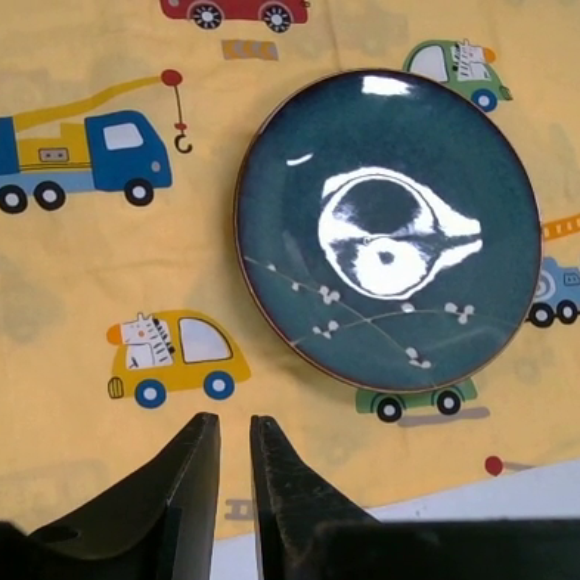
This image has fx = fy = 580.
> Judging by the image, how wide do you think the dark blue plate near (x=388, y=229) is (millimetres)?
It measures about 211 mm.
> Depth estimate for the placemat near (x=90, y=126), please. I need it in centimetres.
Somewhere near 35.9 cm.
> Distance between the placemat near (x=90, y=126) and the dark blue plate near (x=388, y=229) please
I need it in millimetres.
204 mm or so.
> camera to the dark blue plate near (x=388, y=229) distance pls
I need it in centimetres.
I'd estimate 38.9 cm.
